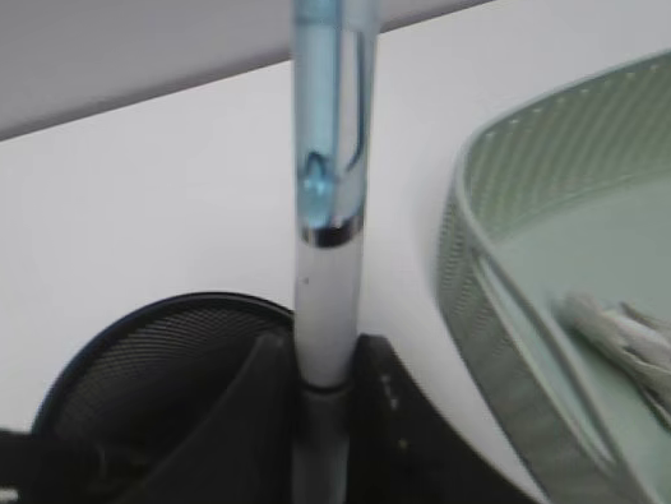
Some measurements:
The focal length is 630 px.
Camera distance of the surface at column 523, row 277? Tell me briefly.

Approximately 29.8 cm.

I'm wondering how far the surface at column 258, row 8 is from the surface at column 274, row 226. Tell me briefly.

~10.9 cm

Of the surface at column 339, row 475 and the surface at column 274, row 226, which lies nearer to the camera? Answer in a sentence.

I'd say the surface at column 339, row 475.

